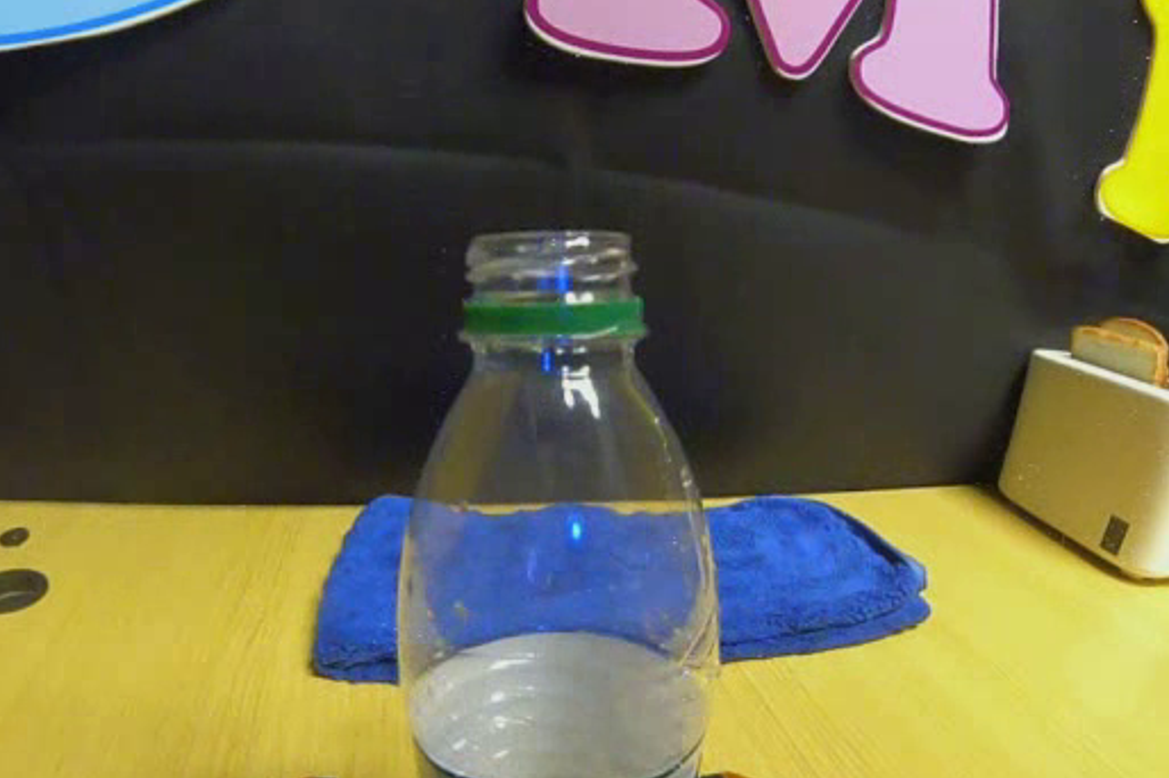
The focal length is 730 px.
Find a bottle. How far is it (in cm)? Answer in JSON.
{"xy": [556, 560], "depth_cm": 11.6}
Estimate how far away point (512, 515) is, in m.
0.117
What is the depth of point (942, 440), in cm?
54.7
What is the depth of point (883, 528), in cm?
51.0
